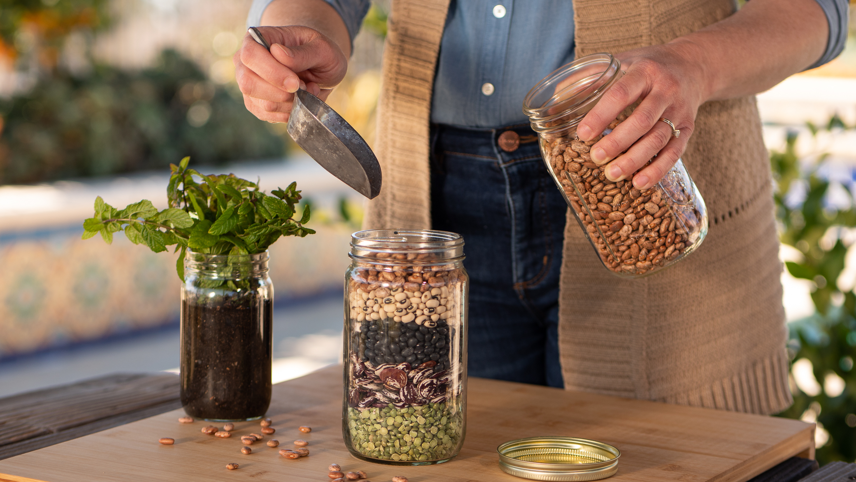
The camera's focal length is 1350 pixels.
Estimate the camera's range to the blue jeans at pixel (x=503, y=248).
131 cm
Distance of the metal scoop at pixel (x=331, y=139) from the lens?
103 cm
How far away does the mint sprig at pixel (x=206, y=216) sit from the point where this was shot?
111 cm
